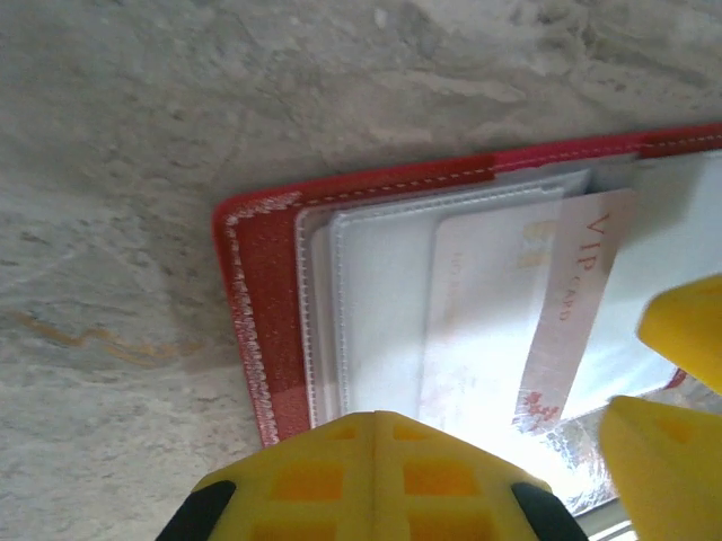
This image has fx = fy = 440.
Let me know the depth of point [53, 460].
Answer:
3.8 inches
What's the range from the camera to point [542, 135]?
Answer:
3.9 inches
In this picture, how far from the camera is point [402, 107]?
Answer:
3.3 inches
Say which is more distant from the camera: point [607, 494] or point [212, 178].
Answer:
Point [607, 494]
